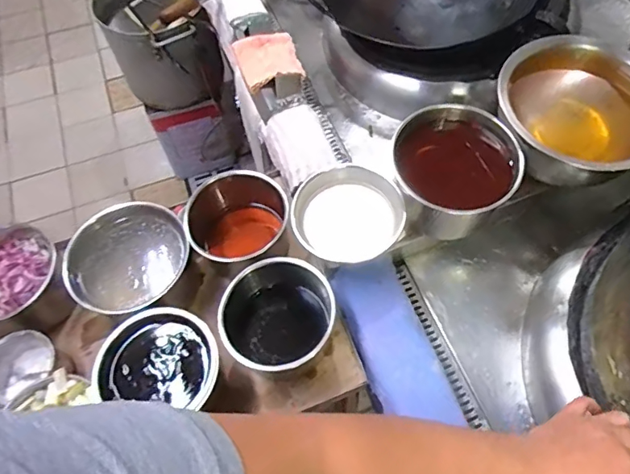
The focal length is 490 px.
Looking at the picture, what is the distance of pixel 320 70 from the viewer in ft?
3.529

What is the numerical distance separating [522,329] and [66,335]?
2.338 ft

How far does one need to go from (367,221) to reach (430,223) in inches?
5.44

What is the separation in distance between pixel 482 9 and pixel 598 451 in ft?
2.863

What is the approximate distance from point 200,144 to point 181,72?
330 mm

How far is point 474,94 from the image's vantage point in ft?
3.131

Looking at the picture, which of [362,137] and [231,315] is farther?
[362,137]

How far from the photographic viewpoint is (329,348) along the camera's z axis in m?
0.749

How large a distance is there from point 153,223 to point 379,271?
36.2 centimetres

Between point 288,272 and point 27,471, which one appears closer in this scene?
point 27,471

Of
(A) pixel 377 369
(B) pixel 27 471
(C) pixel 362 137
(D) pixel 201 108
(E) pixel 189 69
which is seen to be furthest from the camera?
(D) pixel 201 108

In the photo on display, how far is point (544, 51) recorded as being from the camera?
2.450 ft

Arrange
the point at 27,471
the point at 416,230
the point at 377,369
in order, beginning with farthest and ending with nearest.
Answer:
1. the point at 416,230
2. the point at 377,369
3. the point at 27,471

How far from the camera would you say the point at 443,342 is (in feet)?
2.544

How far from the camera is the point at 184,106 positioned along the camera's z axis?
5.029 feet

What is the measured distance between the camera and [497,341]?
0.771 meters

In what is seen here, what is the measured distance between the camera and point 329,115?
3.260ft

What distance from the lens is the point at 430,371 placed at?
70.3 centimetres

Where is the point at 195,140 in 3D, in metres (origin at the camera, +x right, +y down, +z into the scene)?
(-0.404, -0.328, 1.664)

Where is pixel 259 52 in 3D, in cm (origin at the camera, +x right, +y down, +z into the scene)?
(-11.3, -37.8, 98.9)

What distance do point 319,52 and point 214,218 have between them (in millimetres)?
496

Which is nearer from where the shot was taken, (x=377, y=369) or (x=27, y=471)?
(x=27, y=471)

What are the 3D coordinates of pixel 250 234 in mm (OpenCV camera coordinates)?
(-113, -6, 870)
